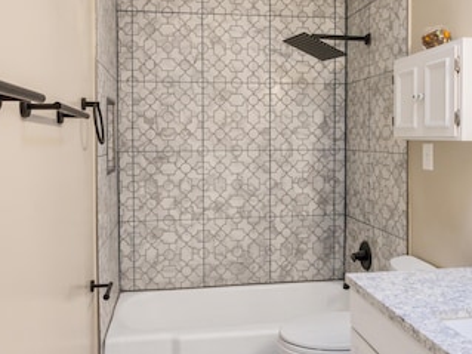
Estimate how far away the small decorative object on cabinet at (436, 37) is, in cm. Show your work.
Endpoints: (421, 42), (450, 32)
Real size ≈ 13.0 cm
Size in the image = √((450 - 421)² + (42 - 32)²) = 31 px
Focal length ≈ 470 px
Depth = focal length · real size / size in the image = 470 · 13.0 / 31 = 197.1 cm
